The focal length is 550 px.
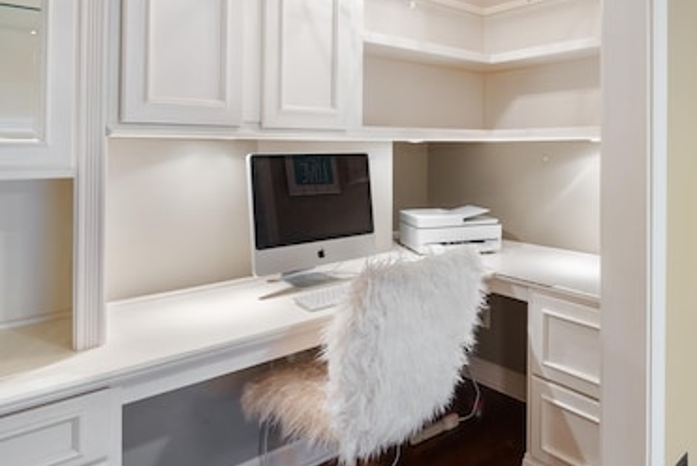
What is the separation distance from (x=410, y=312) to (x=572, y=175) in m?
1.37

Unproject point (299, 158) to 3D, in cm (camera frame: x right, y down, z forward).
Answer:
(-17, -28, 206)

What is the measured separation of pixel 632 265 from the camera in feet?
3.99

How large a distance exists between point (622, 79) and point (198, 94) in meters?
1.16

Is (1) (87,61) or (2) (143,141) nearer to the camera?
(1) (87,61)

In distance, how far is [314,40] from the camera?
1885 millimetres

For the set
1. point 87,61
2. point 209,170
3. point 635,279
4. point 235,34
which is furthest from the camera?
point 209,170

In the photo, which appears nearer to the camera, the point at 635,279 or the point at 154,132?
the point at 635,279

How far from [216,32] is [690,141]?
1.37 m

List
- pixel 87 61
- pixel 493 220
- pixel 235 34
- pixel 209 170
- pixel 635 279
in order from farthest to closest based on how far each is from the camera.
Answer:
pixel 493 220
pixel 209 170
pixel 235 34
pixel 87 61
pixel 635 279

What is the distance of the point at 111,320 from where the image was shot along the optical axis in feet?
5.70

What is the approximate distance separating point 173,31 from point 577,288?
1540 millimetres

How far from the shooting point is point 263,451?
86.8 inches

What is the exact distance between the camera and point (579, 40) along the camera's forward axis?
2184mm

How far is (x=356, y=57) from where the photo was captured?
1.99m

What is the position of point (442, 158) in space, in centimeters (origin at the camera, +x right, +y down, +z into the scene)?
(53, -42, 303)

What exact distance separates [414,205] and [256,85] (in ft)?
4.83

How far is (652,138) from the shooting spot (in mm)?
1173

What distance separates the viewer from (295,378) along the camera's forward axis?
181 centimetres

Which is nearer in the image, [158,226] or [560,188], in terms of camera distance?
[158,226]

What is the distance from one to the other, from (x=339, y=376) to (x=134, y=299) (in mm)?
788

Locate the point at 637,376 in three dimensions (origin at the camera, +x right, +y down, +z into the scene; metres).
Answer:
(0.68, 0.34, 1.23)

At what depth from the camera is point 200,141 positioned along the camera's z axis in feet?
6.61
